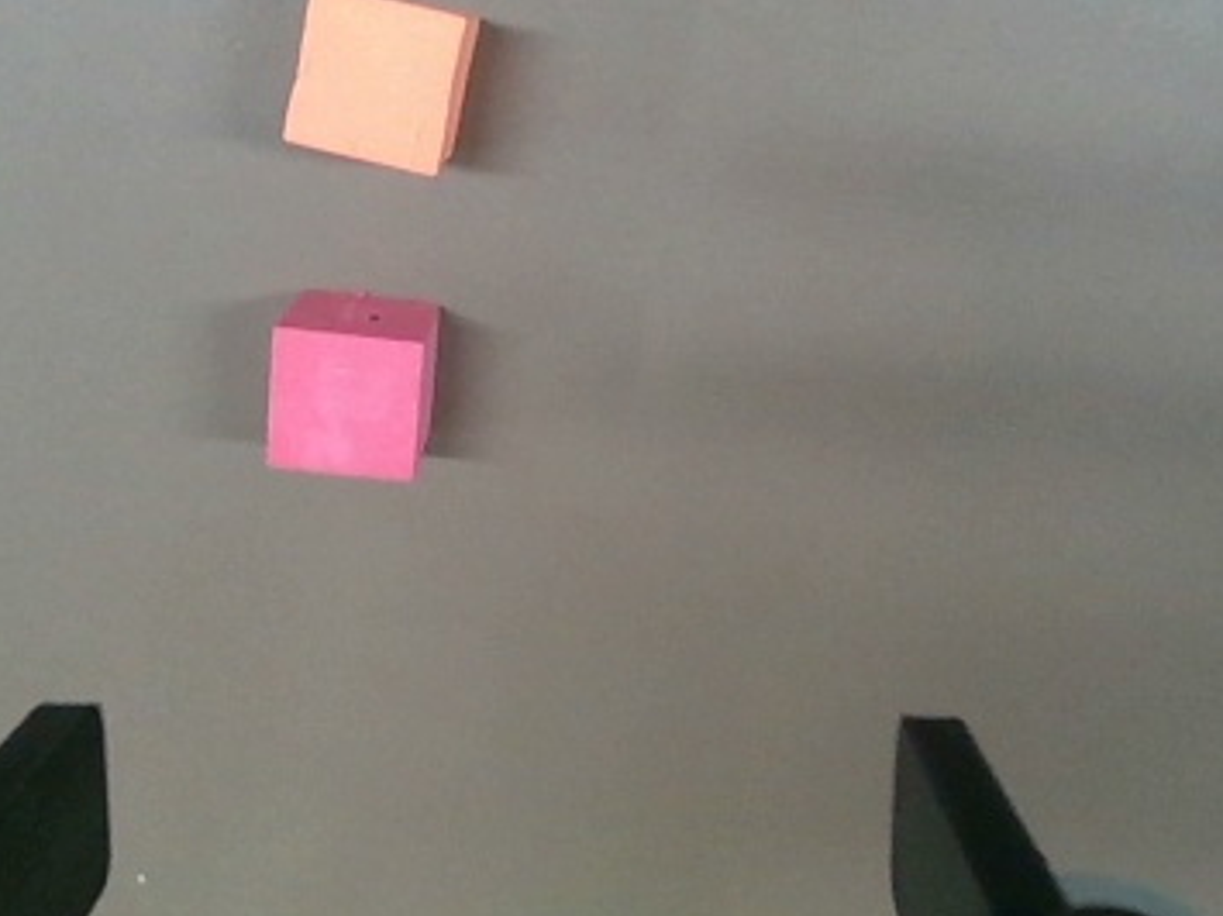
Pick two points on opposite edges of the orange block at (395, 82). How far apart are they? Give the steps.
Physical size ≈ 6.1 cm
Endpoints: (302, 62), (464, 97)
Size in the image = √((464 − 302)² + (97 − 62)²) = 166 px
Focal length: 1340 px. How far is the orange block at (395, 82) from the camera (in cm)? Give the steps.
Distance = focal length × physical size / size in the image = 1340 × 6.1 / 166 = 49.2 cm
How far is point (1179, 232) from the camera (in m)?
0.575
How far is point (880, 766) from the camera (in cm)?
63.2
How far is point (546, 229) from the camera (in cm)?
57.2
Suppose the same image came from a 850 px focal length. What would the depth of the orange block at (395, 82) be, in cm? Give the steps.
Distance = focal length × physical size / size in the image = 850 × 6.1 / 166 = 31.2 cm
